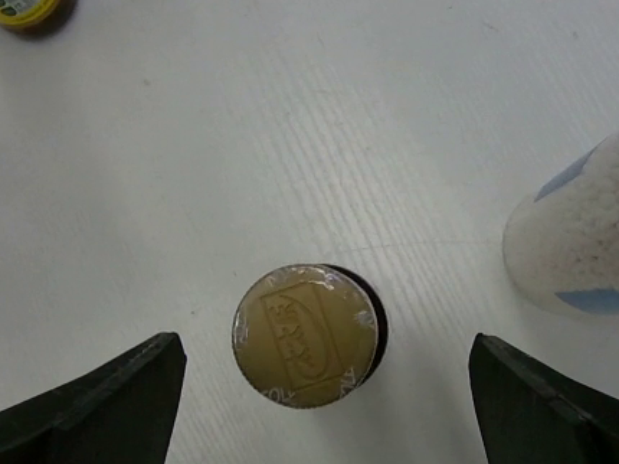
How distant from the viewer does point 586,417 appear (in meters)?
0.085

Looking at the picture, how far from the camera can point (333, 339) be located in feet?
0.348

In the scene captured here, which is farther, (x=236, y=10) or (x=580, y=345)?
(x=236, y=10)

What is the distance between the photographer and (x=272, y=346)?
0.107 meters

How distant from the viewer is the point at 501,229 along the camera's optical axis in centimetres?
25.6

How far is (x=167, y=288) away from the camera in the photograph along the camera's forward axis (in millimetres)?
264

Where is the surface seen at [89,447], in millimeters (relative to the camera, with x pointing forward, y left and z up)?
(92, 36, -36)

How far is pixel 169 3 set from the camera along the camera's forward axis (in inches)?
11.18

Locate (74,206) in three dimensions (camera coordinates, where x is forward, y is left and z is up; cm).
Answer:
(27.4, 11.2, 1.2)

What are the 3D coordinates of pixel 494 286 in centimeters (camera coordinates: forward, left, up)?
(25.2, -8.3, -2.4)

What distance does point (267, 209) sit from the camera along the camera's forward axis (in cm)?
26.6

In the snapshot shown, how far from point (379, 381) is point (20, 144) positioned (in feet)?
0.674

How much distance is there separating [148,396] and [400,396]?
153 mm

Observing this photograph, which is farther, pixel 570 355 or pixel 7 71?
pixel 7 71

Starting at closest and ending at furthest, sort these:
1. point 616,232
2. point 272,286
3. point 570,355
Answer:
point 272,286 < point 616,232 < point 570,355

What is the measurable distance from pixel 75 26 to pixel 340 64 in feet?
0.434

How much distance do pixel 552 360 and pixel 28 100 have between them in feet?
0.907

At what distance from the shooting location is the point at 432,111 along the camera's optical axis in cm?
26.6

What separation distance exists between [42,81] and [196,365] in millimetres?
158

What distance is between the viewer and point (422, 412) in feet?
0.811

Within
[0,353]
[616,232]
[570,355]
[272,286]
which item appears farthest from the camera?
[0,353]

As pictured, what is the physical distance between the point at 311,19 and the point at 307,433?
193 millimetres

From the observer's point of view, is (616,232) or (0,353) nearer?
(616,232)
